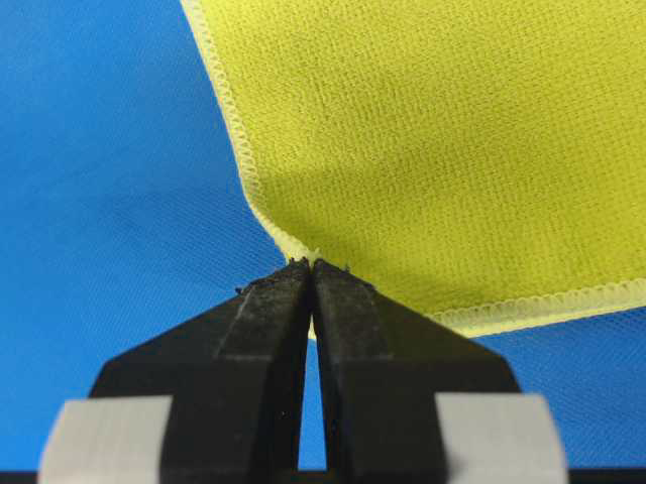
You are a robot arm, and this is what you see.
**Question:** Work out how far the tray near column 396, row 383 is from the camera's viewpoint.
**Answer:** I can't tell, because I don't see any tray.

**Question:** Work out how far pixel column 270, row 83 is from the towel near column 454, row 140.
**Answer:** It comes to 5.5 centimetres.

